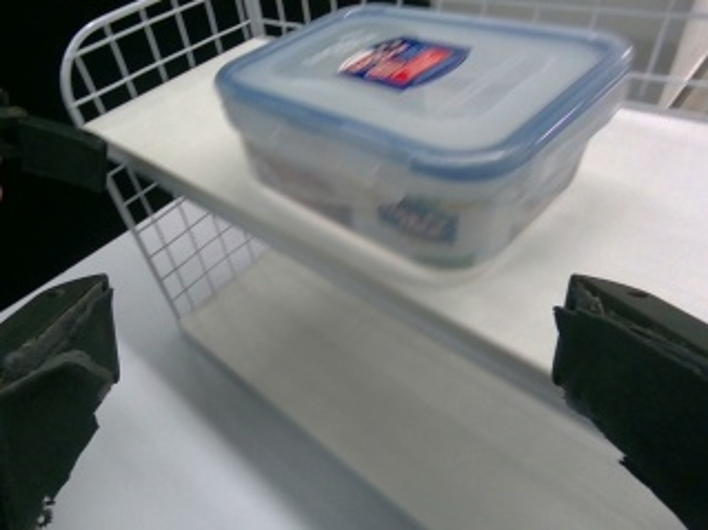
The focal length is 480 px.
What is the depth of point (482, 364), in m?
0.14
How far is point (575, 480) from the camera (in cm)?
27.7
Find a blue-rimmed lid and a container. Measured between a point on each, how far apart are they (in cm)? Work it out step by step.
Blue-rimmed lid: at (447, 89), depth ≈ 15.0 cm
Container: at (416, 116), depth ≈ 14.2 cm
Offset across the image ≈ 1.6 cm
Depth offset = 15.0 - 14.2 = 0.8 cm
Total distance = √(offset across the image² + depth offset²) = √(1.6² + 0.8²) = 1.8 cm
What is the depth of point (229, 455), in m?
0.34
